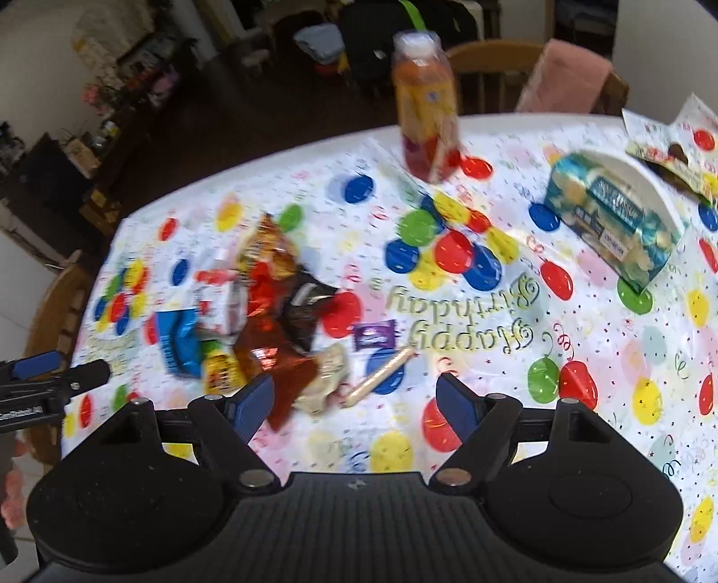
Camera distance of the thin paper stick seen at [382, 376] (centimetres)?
I'd say 29.6 centimetres.
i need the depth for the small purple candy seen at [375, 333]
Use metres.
Depth: 0.320 metres.
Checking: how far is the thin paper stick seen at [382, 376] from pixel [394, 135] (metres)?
Looks like 0.344 metres.
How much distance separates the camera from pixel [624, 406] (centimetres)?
About 22.3 centimetres.
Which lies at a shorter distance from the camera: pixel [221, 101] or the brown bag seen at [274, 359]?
The nearer one is the brown bag seen at [274, 359].
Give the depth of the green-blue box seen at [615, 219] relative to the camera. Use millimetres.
Somewhere near 245 millimetres.
